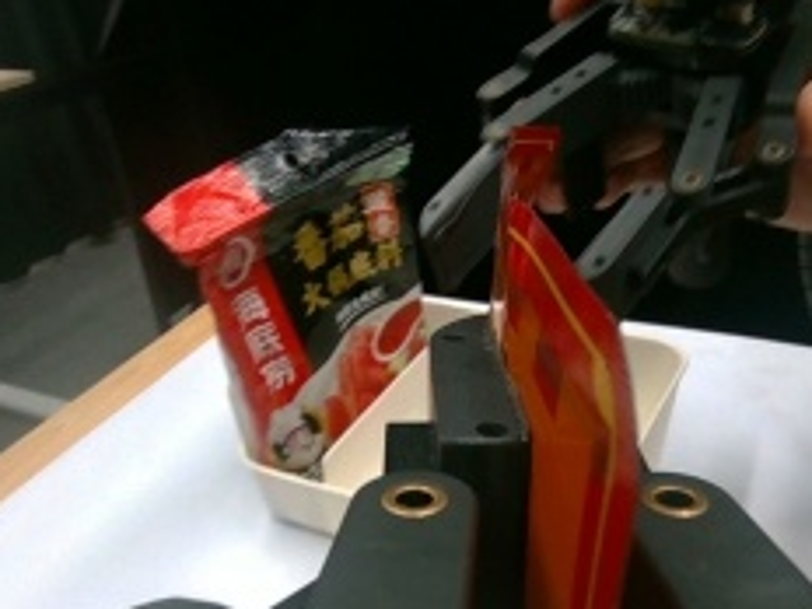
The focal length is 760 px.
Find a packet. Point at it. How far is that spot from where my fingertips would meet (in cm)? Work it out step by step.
Where the fingertips would meet: at (517, 460), depth: about 11.2 cm
Packet: at (285, 225), depth: about 39.4 cm
Forward = object depth - fingertip depth = 39.4 - 11.2 = 28.2 cm
Right of the fingertips: about -9.3 cm
Down from the fingertips: about -10.5 cm
Straight-line distance = sqrt(forward^2 + right^2 + down^2) = sqrt(28.2^2 + (-9.3)^2 + (-10.5)^2) = 31.5 cm
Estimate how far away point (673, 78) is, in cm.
23.3
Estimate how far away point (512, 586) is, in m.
0.090
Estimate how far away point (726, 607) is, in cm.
6.3
